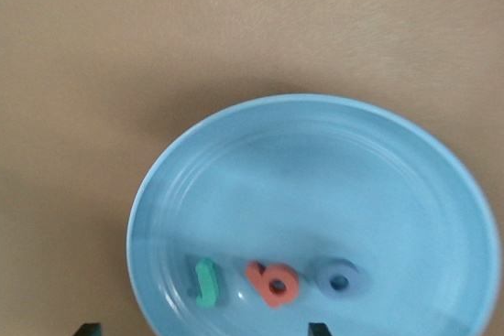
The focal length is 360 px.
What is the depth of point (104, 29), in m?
0.19
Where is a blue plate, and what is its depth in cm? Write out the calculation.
Location: (410, 201)
Opposite edges: (130, 279), (493, 221)
Apparent span = √((493 - 130)² + (279 - 221)²) = 368 px
Real span ≈ 19.3 cm
Depth = focal length × real span / apparent span = 360 × 19.3 / 368 = 18.9 cm
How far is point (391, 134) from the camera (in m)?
0.17
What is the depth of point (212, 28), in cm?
17.9
